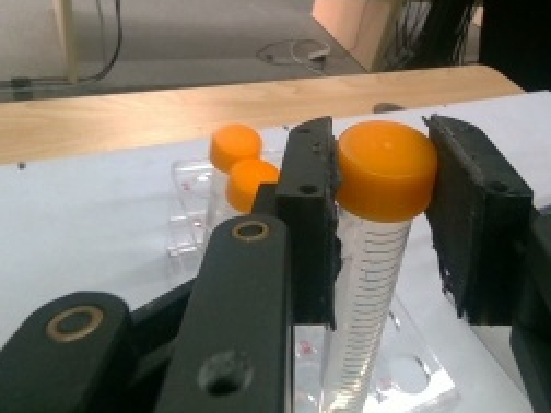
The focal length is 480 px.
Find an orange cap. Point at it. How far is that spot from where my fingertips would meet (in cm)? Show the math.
Where the fingertips would meet: pixel (374, 159), depth ≈ 11.2 cm
Orange cap: pixel (388, 162), depth ≈ 9.8 cm
Forward = object depth - fingertip depth = 9.8 - 11.2 = -1.4 cm
Right of the fingertips ≈ 0.2 cm
Down from the fingertips ≈ 0.1 cm
Total distance = sqrt(forward^2 + right^2 + down^2) = sqrt((-1.4)^2 + 0.2^2 + 0.1^2) = 1.4 cm
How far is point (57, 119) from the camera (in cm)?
38.6
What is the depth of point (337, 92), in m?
0.530
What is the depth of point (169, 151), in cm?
35.8
